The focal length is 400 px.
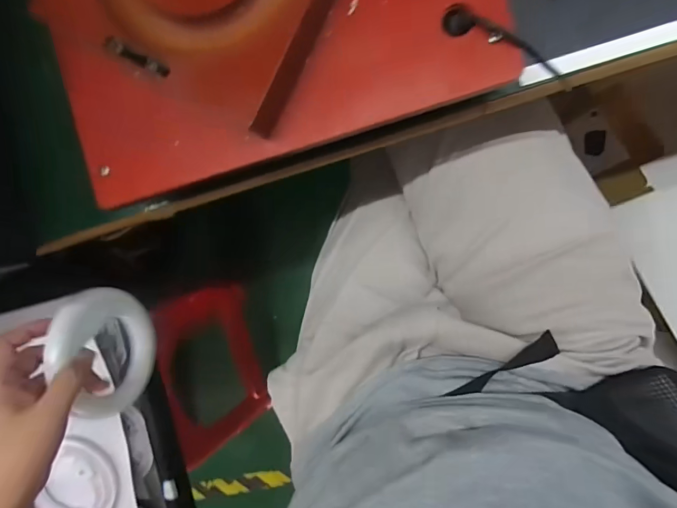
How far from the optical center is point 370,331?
0.399 m

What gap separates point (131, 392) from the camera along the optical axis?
456mm

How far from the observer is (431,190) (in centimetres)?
38.0

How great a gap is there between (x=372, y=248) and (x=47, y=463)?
349 mm

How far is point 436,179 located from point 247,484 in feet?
3.635

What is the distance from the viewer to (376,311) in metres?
0.410

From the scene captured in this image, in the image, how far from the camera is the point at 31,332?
37.2cm

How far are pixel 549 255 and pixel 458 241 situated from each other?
0.260 ft

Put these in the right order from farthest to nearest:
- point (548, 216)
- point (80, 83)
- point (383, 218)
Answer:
point (383, 218) → point (548, 216) → point (80, 83)

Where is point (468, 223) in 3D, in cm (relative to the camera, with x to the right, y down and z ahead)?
(12.3, -2.9, 37.5)

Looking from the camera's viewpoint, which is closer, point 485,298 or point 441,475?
point 441,475

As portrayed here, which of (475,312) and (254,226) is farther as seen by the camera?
(254,226)

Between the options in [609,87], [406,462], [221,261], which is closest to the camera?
[406,462]

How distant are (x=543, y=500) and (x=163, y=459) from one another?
50.9cm

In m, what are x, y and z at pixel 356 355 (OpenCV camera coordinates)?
(0.018, 0.102, 0.399)

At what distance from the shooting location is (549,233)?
1.162 ft

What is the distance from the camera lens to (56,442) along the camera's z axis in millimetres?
334

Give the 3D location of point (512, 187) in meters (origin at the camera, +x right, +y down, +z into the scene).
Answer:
(0.157, -0.060, 0.357)

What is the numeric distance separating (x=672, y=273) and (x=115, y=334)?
807 millimetres

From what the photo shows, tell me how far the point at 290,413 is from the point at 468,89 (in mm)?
361

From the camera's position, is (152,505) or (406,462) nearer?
(406,462)

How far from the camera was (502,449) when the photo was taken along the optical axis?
27.8 cm

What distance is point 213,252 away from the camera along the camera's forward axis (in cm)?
101.4
